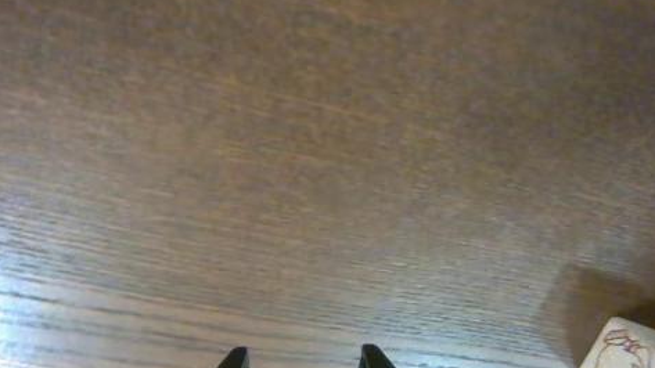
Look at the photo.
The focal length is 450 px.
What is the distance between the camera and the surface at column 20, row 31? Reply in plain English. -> The range from the camera to the surface at column 20, row 31 is 14.5 cm.
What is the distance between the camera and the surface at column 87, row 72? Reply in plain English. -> The range from the camera to the surface at column 87, row 72 is 14.8 cm.
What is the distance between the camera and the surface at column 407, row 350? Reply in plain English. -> The range from the camera to the surface at column 407, row 350 is 17.5 cm.
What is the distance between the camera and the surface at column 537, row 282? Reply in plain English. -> The range from the camera to the surface at column 537, row 282 is 17.2 cm.
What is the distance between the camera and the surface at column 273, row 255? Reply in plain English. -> The range from the camera to the surface at column 273, row 255 is 16.4 cm.
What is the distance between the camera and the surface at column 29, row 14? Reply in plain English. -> The range from the camera to the surface at column 29, row 14 is 14.4 cm.
